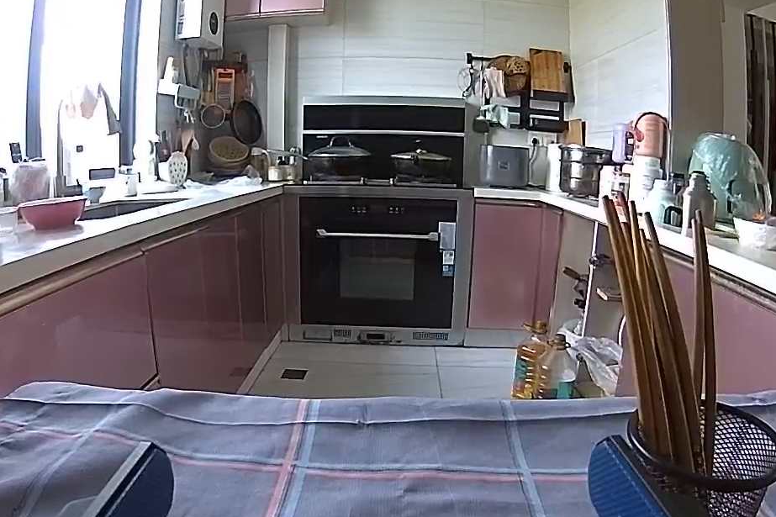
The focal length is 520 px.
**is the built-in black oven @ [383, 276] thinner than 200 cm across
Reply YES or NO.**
YES

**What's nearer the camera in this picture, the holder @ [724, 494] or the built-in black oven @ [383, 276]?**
the holder

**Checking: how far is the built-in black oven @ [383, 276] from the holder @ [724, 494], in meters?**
about 2.360 m

